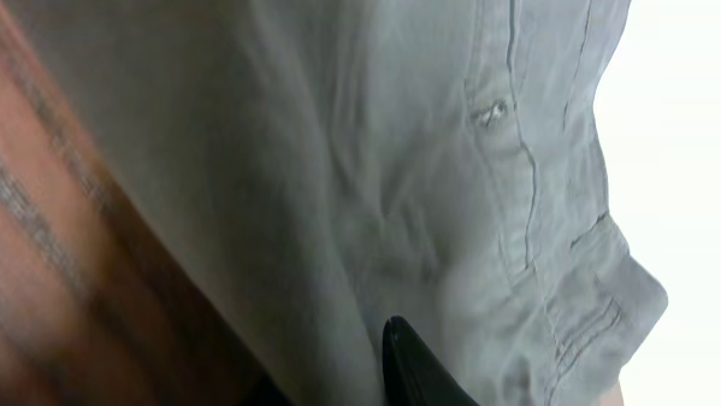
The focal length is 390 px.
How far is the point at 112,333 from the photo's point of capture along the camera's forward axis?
0.082 meters

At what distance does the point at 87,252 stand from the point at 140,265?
0.011 meters

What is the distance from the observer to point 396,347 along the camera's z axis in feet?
0.251

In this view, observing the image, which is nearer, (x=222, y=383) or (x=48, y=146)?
(x=48, y=146)

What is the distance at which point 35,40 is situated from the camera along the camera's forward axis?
73 mm

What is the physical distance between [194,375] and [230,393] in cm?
1.1

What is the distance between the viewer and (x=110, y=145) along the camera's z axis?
3.29 inches

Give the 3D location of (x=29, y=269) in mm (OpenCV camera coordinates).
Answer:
(-63, 13, 73)

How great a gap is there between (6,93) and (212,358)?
71 mm

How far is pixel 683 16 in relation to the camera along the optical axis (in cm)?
20.0

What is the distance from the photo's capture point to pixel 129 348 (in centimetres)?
8.4

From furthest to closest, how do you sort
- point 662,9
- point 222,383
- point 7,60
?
point 662,9, point 222,383, point 7,60

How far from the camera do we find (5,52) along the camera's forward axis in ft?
0.230

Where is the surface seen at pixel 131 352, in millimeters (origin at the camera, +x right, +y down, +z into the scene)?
(-50, 33, 84)

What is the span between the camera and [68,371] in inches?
3.01

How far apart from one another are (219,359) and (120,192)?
0.047 metres

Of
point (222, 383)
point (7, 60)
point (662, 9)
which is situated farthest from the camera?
point (662, 9)

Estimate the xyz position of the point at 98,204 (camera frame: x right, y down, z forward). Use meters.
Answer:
(-0.055, 0.000, 0.080)

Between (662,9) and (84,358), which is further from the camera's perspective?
(662,9)

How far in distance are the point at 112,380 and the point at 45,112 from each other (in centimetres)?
5.7

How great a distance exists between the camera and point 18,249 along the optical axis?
7.1cm
